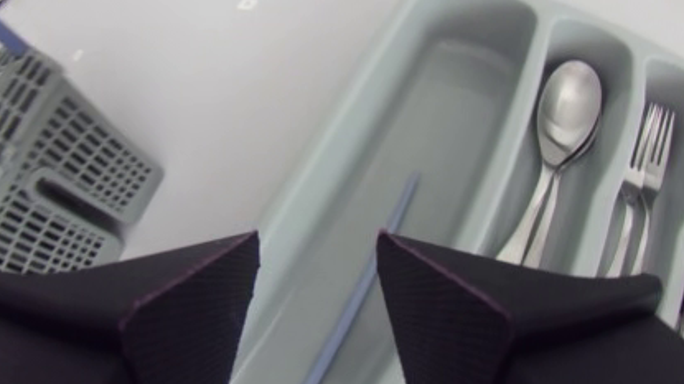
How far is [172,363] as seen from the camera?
65 mm

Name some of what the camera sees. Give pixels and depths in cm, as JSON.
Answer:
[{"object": "fork", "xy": [637, 178], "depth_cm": 17.5}, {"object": "spoon", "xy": [561, 127], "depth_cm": 19.1}]

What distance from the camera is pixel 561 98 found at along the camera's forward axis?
0.190m

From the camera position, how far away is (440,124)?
0.227 metres

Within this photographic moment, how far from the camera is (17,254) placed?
154 mm

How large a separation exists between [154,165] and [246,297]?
6.74 inches

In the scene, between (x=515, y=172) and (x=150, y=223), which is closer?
(x=515, y=172)

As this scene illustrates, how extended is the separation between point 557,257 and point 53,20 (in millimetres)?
691

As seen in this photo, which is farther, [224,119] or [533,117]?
[224,119]

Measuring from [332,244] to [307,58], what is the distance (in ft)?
0.482

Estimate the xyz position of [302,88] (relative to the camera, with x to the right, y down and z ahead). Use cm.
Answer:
(-2.8, -7.4, 26.1)

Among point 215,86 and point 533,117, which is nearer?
point 533,117

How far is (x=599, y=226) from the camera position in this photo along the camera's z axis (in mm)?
161

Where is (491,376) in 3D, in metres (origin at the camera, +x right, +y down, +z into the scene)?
(0.026, 0.033, 0.057)

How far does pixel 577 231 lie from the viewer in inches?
6.64

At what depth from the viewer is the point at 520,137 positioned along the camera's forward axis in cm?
15.8

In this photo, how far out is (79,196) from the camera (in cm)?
18.8

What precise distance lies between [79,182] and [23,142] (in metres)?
0.049
